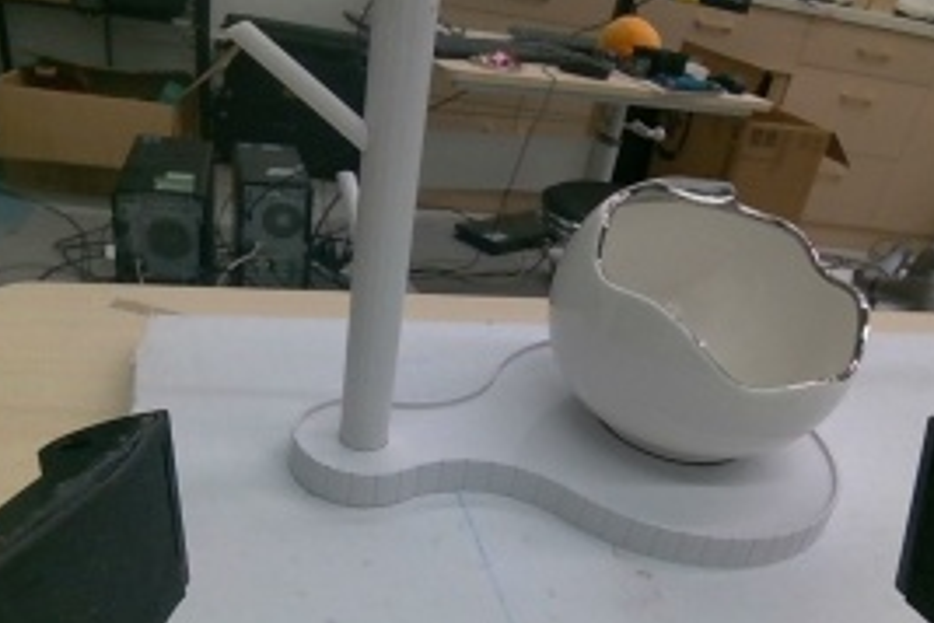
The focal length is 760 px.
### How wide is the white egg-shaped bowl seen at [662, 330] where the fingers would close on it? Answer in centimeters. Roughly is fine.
12 cm

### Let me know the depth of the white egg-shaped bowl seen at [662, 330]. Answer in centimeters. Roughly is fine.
29 cm

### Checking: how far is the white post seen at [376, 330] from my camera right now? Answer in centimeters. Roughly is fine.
28 cm

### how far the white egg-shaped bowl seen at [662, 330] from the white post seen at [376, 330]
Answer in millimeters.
107 mm

